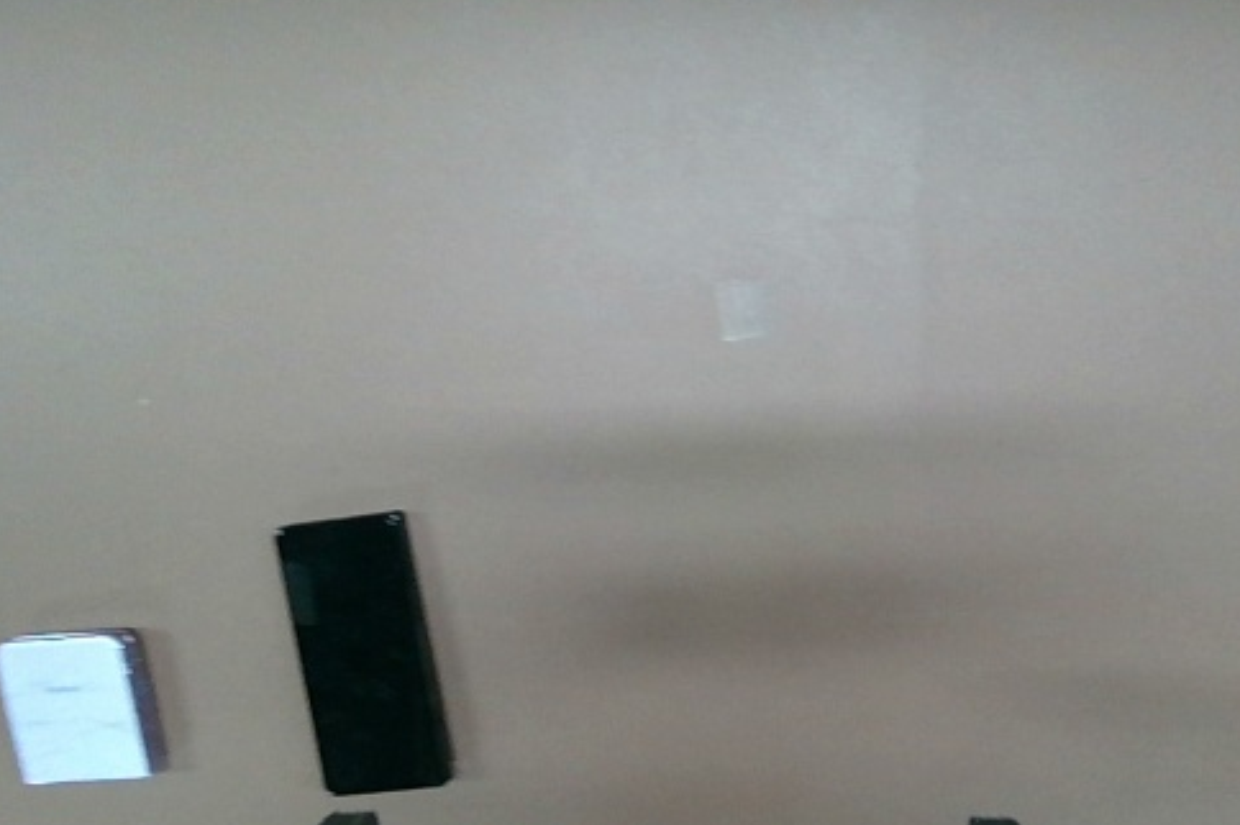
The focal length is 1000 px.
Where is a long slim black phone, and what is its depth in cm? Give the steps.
Location: (365, 649)
Opposite edges: (338, 518), (393, 789)
Apparent size = √((393 − 338)² + (789 − 518)²) = 277 px
Real size ≈ 15.8 cm
Distance from the camera = focal length × real size ÷ apparent size = 1000 × 15.8 ÷ 277 = 57.0 cm
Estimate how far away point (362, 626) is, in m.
0.545
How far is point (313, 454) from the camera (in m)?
0.536
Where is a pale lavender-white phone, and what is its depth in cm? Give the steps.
Location: (78, 708)
Opposite edges: (7, 716), (154, 698)
Apparent size = √((154 − 7)² + (716 − 698)²) = 148 px
Real size ≈ 8.2 cm
Distance from the camera = focal length × real size ÷ apparent size = 1000 × 8.2 ÷ 148 = 55.4 cm
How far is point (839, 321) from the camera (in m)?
0.515
